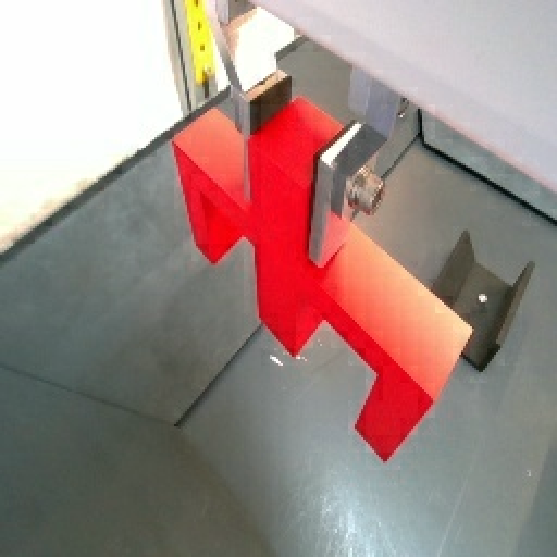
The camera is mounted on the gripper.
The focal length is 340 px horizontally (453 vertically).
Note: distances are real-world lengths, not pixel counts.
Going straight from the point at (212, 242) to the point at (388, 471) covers 0.27 m.
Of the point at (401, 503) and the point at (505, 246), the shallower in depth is the point at (401, 503).
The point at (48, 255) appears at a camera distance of 0.32 m.
